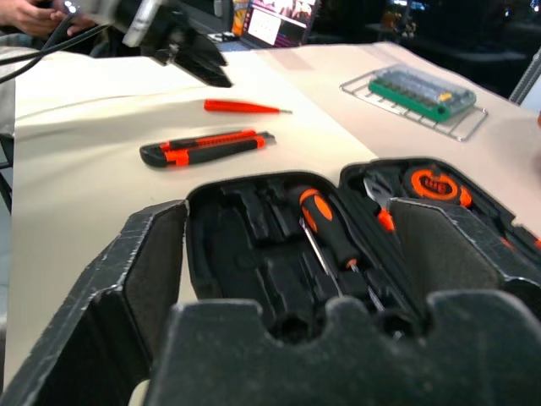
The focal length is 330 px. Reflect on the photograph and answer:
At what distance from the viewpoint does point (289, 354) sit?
44mm

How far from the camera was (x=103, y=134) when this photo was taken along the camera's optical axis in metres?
0.365

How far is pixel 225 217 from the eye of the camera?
27.0 cm

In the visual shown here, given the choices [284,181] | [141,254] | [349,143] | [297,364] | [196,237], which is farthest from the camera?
[349,143]

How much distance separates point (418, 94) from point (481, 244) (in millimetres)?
483

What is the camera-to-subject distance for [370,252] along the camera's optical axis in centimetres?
24.4

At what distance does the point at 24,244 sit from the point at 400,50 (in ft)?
2.644

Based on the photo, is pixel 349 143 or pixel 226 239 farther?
pixel 349 143

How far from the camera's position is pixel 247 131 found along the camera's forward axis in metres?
0.377

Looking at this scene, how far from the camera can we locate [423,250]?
0.081 meters

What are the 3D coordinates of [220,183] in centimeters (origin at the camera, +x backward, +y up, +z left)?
(-27.9, 1.5, 3.9)

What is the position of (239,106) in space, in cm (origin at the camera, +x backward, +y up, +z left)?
(-42.8, 12.1, 3.6)

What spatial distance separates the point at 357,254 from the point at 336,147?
0.182 m

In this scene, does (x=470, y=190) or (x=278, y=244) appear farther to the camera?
(x=470, y=190)

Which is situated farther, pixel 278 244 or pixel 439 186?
pixel 439 186

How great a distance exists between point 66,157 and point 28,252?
121 millimetres

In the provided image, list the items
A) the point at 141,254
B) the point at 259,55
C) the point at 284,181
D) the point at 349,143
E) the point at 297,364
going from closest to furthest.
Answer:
the point at 297,364 < the point at 141,254 < the point at 284,181 < the point at 349,143 < the point at 259,55

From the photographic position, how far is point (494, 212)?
28.8cm

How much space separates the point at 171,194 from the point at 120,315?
25.7 cm

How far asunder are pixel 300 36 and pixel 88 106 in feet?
1.949

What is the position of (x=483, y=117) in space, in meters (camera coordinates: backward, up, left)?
(-0.512, 0.131, -0.333)

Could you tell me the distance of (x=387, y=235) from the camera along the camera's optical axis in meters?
0.255

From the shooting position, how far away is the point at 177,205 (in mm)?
91
